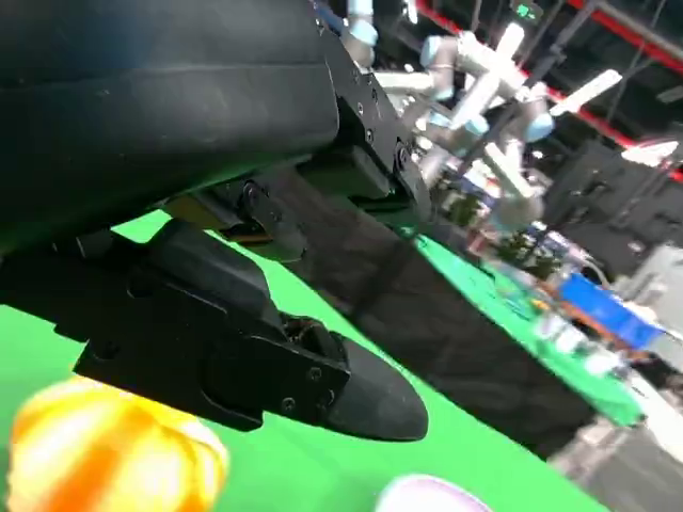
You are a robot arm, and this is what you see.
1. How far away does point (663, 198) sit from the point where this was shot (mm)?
1942
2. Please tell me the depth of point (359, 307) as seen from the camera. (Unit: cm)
104.7
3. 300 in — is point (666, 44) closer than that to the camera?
yes
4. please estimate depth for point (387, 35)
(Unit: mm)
5239
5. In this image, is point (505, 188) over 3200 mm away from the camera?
no
